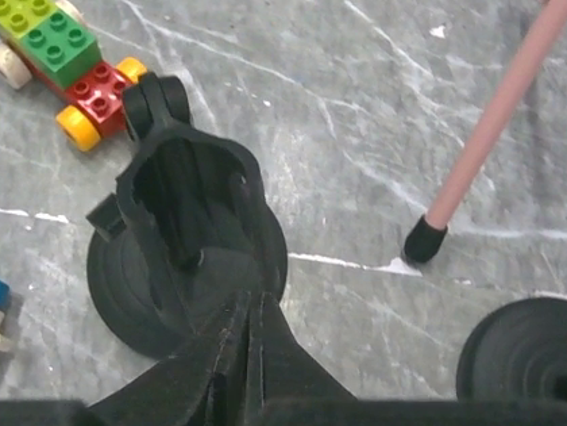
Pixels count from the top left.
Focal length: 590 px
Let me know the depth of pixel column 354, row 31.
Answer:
41.6 centimetres
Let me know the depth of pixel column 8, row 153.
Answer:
36.2 centimetres
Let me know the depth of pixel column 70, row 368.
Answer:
31.9 centimetres
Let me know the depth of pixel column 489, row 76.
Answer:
41.1 centimetres
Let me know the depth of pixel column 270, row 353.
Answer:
9.9 centimetres
